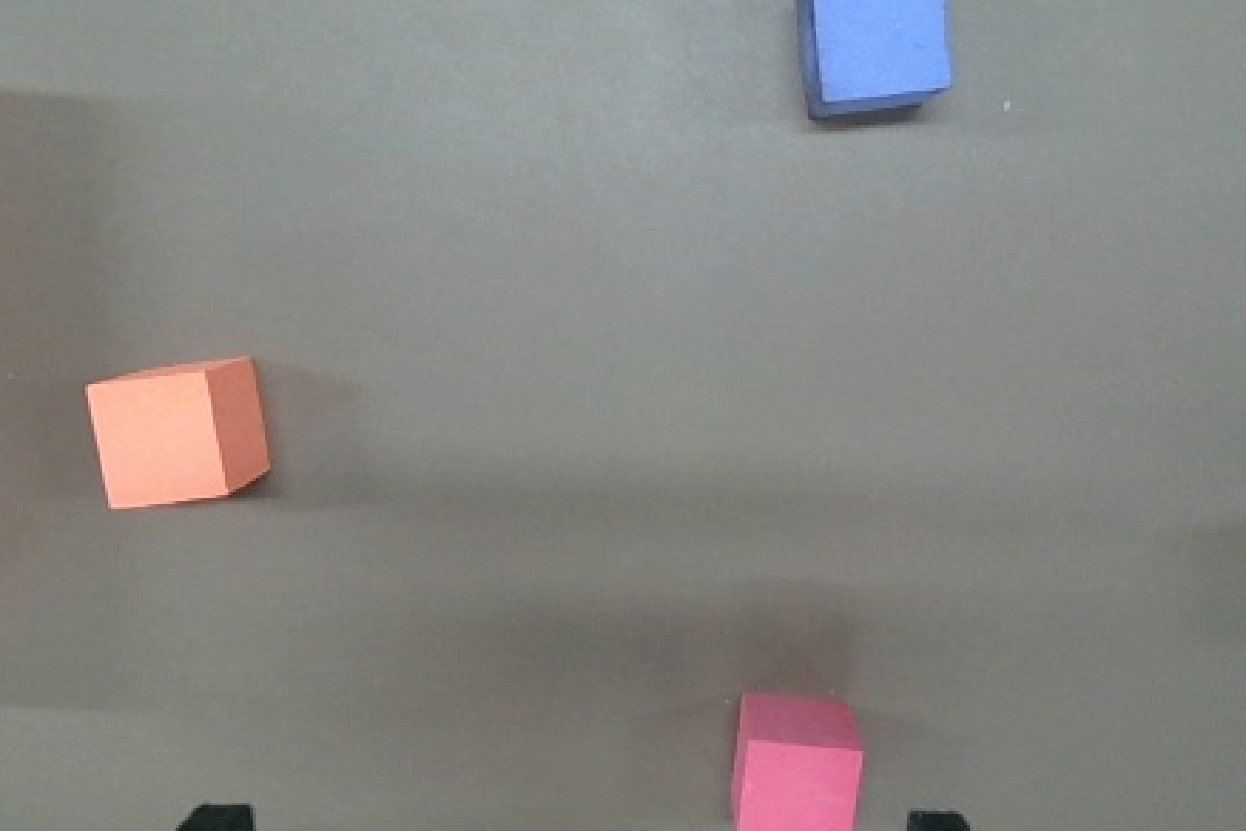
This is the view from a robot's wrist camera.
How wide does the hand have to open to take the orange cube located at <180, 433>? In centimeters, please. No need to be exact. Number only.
8
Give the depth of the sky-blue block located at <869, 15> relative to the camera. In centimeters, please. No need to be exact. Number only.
49
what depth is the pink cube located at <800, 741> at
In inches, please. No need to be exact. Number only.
22
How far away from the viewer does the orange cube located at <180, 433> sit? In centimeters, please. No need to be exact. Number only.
53
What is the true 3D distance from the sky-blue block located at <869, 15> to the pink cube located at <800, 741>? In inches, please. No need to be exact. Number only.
14
